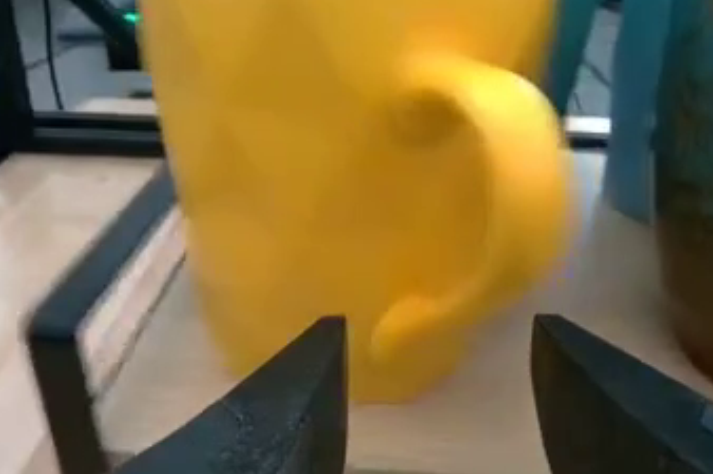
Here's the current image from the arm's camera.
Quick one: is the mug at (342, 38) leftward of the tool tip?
yes
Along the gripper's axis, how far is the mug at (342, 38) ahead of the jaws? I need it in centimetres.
2.4 cm
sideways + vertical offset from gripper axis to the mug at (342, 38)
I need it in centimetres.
1.7 cm to the left, 4.4 cm up
